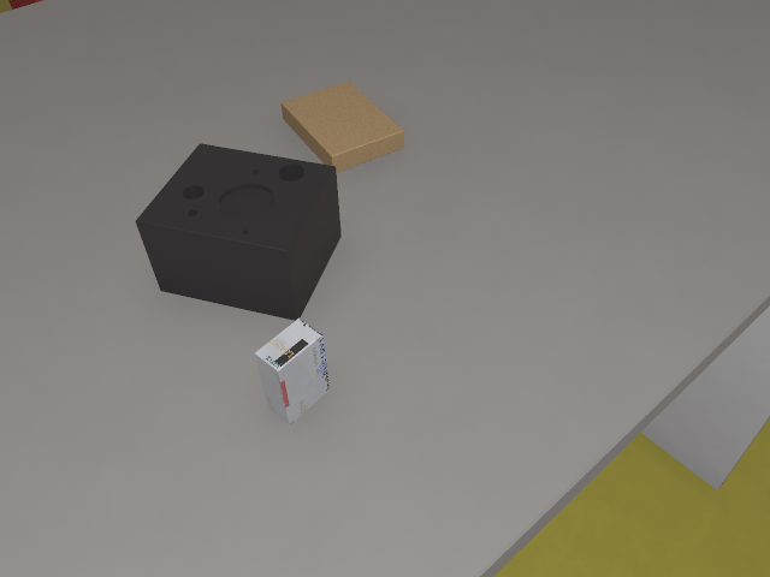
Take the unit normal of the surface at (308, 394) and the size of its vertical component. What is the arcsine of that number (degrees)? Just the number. 0
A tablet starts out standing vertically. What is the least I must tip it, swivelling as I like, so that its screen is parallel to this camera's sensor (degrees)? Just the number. 46
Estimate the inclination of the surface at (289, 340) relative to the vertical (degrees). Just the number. 90
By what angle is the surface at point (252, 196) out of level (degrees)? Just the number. 0
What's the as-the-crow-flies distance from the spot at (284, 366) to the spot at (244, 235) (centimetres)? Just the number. 11.0
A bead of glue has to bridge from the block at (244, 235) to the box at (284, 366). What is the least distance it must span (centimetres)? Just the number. 4.9
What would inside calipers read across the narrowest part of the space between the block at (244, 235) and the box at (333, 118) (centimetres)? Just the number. 7.8
